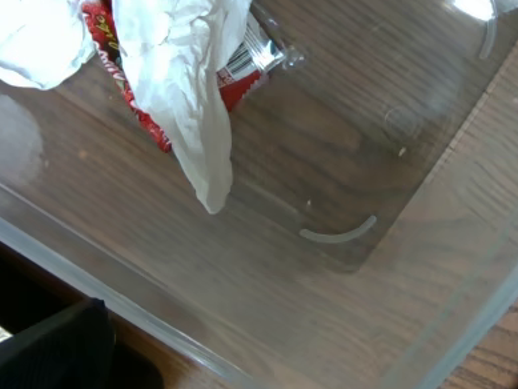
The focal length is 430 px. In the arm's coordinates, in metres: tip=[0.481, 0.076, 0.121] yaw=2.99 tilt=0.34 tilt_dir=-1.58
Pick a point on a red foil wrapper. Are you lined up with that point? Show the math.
Red foil wrapper: pixel (111, 56)
Where the gripper would land: (330, 207)
Offset right in the picture ≈ -0.088 m
Offset up in the picture ≈ 0.068 m
Picture right, in the arm's axes = (cos(yaw), sin(yaw)) = (cos(2.99), sin(2.99)) = (-0.989, 0.151)
Picture up, in the arm's axes = (-sin(yaw), cos(yaw)) = (-0.151, -0.989)
Move = offset right · picture right + offset up · picture up = -0.088 · (-0.989, 0.151) + 0.068 · (-0.151, -0.989) = (0.077, -0.081) m
New position = tip + move = (0.481, 0.076) + (0.077, -0.081) = (0.558, -0.005) m
Length of the move = √(0.077² + (-0.081)²) = 0.112 m
Lined up (within 0.02 m)? 0.112 ≥ 0.02, so no
